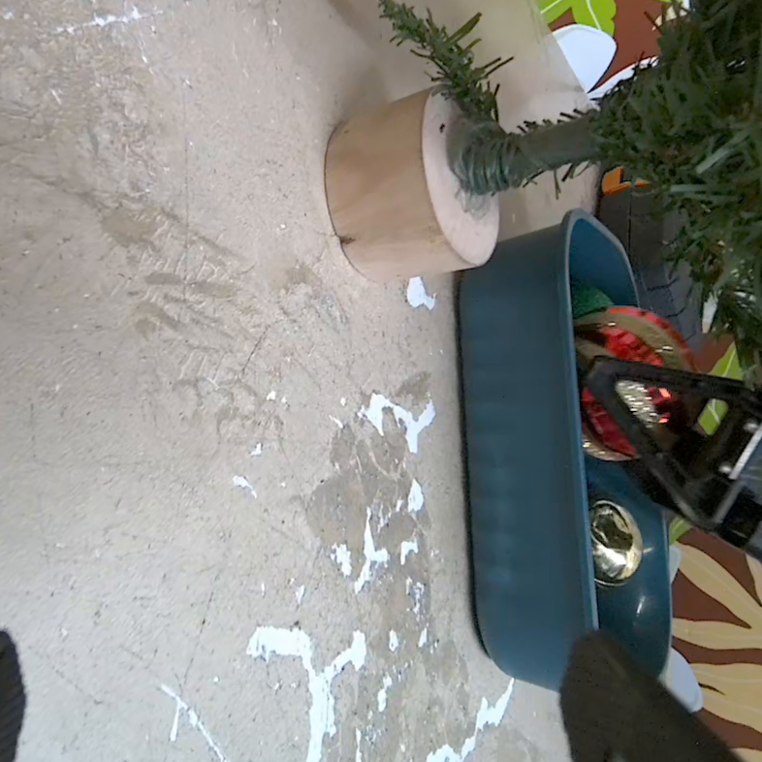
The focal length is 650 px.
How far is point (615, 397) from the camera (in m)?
0.32
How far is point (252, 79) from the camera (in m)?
0.26
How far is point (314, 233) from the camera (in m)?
0.28
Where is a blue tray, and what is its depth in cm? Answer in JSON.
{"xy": [543, 602], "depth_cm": 30.8}
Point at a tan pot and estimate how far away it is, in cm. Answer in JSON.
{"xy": [407, 222], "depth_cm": 26.8}
